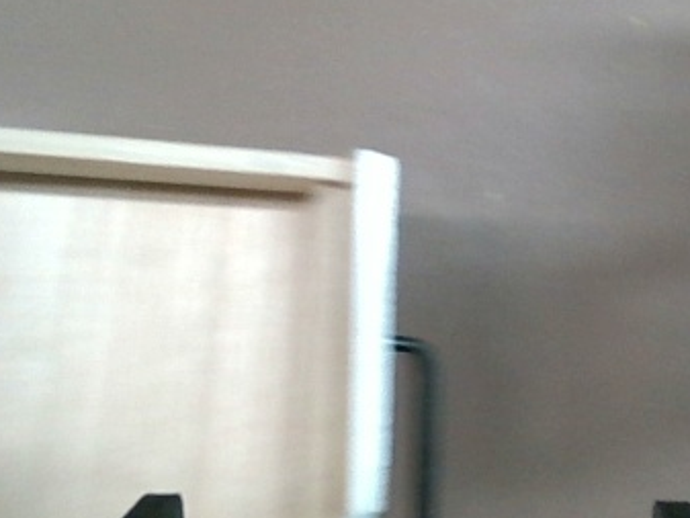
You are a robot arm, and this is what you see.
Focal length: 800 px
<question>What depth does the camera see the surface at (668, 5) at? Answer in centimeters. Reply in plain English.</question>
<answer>The camera sees the surface at (668, 5) at a depth of 50.3 cm.</answer>
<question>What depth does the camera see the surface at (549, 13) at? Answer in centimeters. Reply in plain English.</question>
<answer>The camera sees the surface at (549, 13) at a depth of 49.5 cm.</answer>
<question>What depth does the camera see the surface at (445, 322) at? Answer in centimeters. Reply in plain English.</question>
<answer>The camera sees the surface at (445, 322) at a depth of 47.8 cm.</answer>
